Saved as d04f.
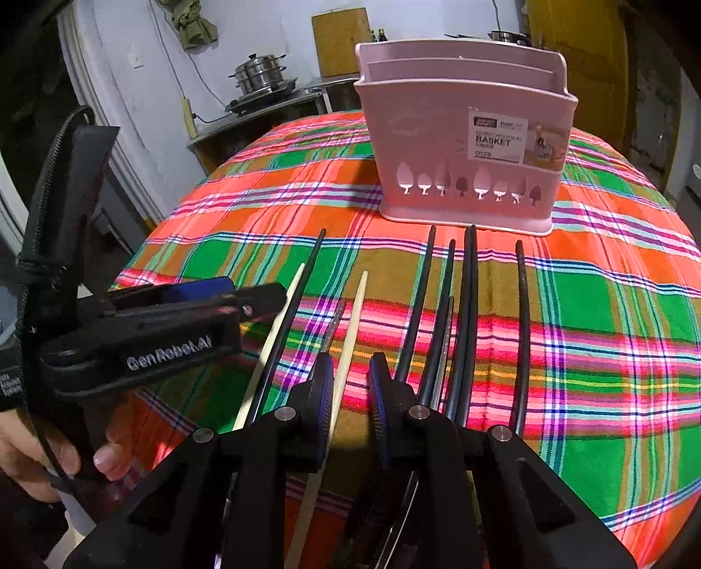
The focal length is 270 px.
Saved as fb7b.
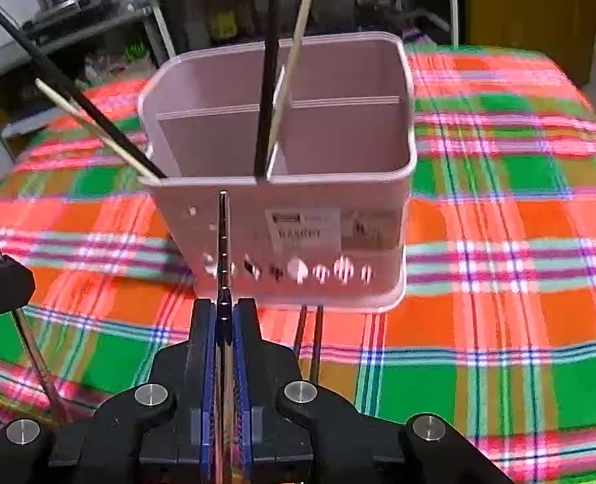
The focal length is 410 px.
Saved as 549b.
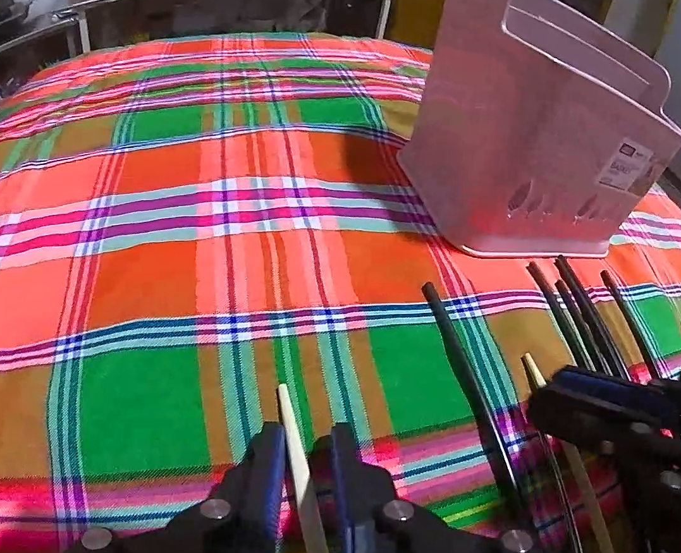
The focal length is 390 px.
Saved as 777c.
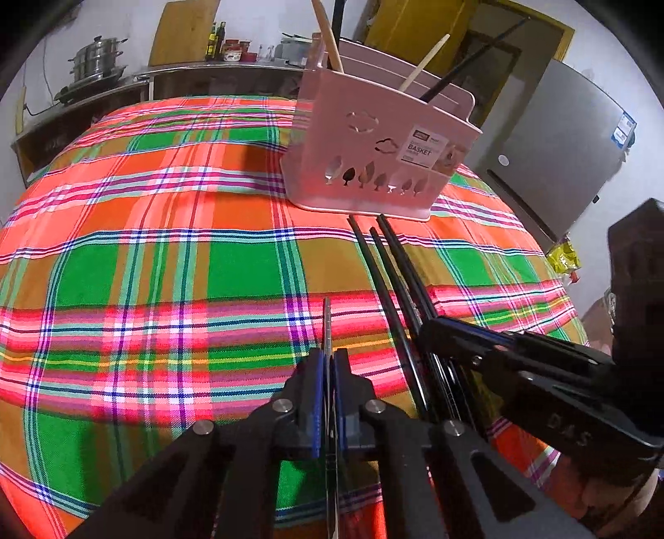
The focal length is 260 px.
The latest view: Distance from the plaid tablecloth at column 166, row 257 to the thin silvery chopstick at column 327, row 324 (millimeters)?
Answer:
Approximately 105 millimeters.
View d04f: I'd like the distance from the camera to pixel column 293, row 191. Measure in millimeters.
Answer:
Pixel column 293, row 191 sits about 267 millimeters away.
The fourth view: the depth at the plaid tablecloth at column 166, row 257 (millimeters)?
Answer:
It's about 131 millimeters away.
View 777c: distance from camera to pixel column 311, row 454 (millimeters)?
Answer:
68 millimeters.
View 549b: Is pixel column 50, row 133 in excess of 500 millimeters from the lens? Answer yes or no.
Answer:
no
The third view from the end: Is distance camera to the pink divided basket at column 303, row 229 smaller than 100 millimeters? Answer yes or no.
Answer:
no
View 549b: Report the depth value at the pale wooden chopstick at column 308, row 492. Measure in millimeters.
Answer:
Depth: 104 millimeters.
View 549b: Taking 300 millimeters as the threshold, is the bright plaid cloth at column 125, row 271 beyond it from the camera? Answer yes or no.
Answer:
no
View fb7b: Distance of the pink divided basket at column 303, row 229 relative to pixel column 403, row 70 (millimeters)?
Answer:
It comes to 99 millimeters.
